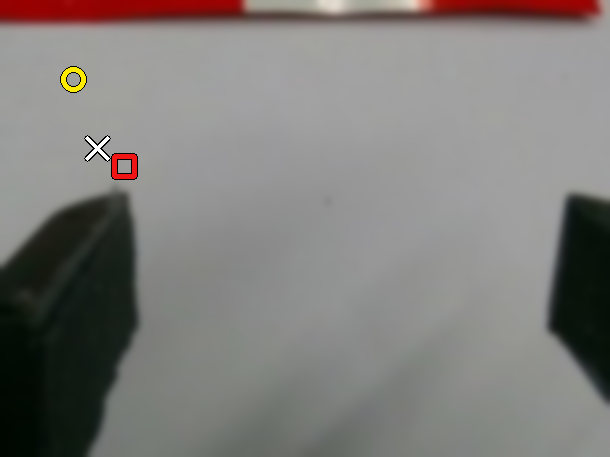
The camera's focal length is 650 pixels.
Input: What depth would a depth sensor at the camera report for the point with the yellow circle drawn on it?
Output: 18.7 cm
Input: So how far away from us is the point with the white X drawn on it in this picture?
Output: 17.5 cm
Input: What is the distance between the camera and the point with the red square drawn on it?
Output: 17.3 cm
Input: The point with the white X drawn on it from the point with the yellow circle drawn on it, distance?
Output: 2.7 cm
